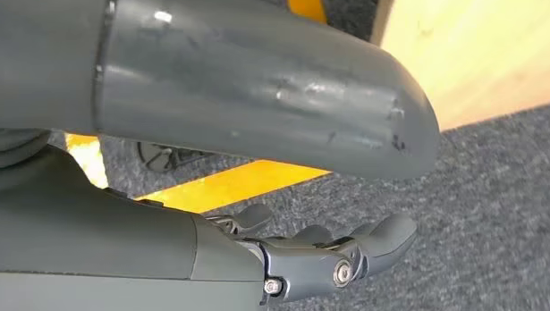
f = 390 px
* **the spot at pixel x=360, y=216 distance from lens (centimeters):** 67.8
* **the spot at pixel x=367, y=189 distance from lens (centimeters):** 68.3
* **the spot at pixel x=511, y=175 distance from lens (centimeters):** 64.8
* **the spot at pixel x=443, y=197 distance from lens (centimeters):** 66.1
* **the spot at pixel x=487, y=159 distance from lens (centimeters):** 65.8
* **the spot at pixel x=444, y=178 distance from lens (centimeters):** 66.5
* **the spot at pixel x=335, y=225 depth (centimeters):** 68.2
